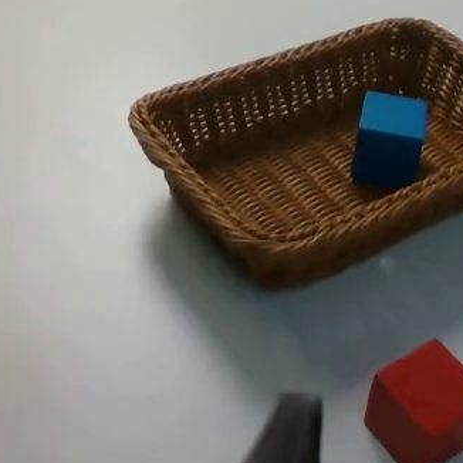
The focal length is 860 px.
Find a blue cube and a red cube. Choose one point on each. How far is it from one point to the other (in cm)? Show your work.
Blue cube: pixel (394, 121), depth ≈ 64.5 cm
Red cube: pixel (428, 404), depth ≈ 47.3 cm
Difference in the image plane ≈ 17.5 cm
Depth difference = 64.5 - 47.3 = 17.2 cm
Straight-line distance = sqrt(difference in the image plane^2 + depth difference^2) = sqrt(17.5^2 + 17.2^2) = 24.5 cm
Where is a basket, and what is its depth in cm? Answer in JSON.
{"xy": [252, 141], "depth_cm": 69.7}
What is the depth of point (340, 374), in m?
0.549
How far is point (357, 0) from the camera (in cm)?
90.9
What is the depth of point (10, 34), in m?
0.794
